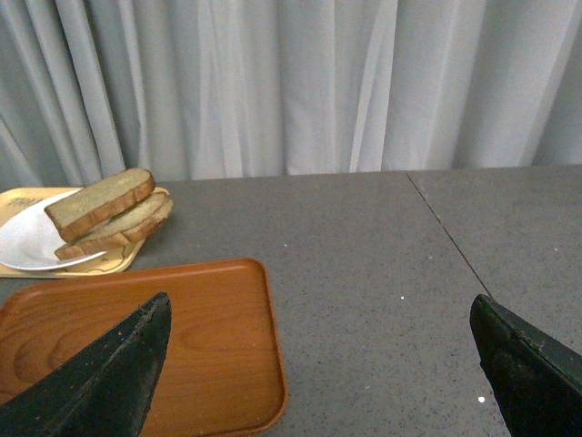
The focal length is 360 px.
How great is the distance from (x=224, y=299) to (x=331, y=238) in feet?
0.613

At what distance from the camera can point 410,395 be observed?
0.331 meters

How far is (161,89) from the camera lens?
608 mm

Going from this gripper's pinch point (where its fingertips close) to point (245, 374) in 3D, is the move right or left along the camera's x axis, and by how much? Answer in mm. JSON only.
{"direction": "left", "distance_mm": 52}

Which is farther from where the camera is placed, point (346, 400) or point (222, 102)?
point (222, 102)

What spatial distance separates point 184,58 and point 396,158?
0.412 m

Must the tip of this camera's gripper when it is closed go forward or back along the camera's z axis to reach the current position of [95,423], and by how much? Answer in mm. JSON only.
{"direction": "back", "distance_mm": 33}

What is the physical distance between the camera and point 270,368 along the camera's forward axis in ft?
1.162

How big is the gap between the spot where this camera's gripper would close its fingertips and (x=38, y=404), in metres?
0.065

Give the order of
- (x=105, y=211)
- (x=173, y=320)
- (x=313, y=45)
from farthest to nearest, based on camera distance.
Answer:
1. (x=313, y=45)
2. (x=105, y=211)
3. (x=173, y=320)

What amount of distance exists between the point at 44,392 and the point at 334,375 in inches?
12.55

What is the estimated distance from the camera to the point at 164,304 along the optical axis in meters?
0.094

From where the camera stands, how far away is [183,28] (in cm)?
54.2

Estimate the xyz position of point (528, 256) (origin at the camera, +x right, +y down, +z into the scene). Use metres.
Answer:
(0.327, 0.046, 0.494)

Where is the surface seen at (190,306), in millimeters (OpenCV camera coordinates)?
(-118, 98, 424)

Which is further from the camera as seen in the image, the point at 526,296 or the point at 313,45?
the point at 313,45

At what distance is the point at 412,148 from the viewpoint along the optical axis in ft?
2.216

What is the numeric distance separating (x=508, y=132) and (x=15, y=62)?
85.1cm

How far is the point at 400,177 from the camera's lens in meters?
0.698

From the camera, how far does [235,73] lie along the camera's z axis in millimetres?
588

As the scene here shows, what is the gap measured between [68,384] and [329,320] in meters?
0.359

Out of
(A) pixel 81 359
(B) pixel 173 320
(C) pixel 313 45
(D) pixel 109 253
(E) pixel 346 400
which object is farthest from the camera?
(C) pixel 313 45

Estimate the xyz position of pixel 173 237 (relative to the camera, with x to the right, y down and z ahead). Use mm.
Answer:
(-178, 22, 544)

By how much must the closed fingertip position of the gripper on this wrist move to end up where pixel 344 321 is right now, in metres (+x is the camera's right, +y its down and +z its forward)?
(0.051, 0.088, 0.302)

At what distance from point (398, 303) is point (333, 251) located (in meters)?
0.120

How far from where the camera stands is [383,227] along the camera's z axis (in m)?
0.557

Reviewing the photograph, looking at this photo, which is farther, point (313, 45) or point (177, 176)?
point (177, 176)
